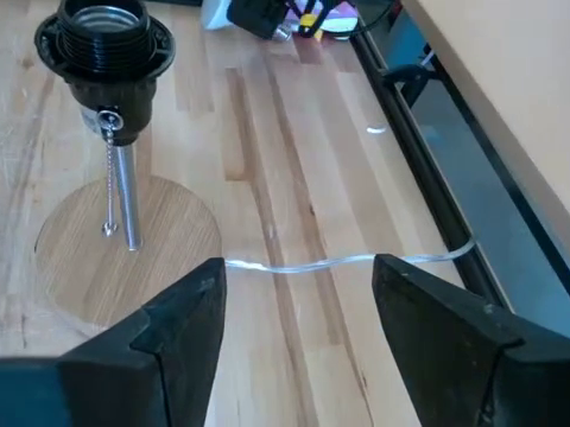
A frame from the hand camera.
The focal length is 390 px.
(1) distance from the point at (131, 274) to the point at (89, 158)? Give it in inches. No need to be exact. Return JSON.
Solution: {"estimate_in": 6}
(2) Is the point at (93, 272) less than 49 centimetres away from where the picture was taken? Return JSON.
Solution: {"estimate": true}
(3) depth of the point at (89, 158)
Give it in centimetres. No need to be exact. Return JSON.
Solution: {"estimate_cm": 37}
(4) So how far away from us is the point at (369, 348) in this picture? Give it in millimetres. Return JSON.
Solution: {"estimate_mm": 338}
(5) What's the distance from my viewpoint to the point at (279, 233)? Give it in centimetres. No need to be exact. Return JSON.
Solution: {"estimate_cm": 38}
